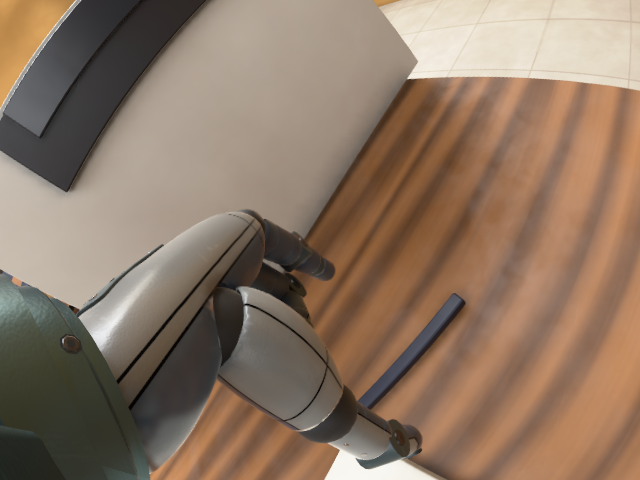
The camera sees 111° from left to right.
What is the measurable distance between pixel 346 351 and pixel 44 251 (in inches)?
12.52

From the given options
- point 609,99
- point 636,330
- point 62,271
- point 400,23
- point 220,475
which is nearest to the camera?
point 636,330

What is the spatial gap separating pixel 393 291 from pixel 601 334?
185 mm

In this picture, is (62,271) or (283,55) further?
(283,55)

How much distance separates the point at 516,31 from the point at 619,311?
1.959 m

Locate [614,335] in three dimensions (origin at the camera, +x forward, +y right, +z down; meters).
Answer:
(0.152, 0.196, 0.064)

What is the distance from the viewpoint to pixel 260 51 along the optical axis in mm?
315

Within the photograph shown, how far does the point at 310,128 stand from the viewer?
37.9cm

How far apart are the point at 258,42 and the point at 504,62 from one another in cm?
162.4

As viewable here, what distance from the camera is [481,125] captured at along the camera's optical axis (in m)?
0.310

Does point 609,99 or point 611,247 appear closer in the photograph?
point 611,247

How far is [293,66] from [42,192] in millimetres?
299

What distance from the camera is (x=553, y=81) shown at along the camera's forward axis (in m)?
0.263

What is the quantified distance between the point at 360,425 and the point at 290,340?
43 millimetres

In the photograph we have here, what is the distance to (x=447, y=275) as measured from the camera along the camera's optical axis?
0.267 meters

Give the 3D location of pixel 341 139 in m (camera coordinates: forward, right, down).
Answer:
(0.408, 0.027, -0.128)

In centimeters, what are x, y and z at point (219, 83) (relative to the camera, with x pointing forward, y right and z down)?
(30.4, -10.3, -16.1)

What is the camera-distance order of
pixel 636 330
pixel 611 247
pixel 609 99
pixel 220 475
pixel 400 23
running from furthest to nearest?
pixel 400 23 → pixel 220 475 → pixel 609 99 → pixel 611 247 → pixel 636 330

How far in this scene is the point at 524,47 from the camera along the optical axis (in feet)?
4.261

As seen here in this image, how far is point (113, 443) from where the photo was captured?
1.50 inches

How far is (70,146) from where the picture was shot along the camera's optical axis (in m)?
0.233

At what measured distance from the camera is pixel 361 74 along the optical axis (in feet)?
1.290
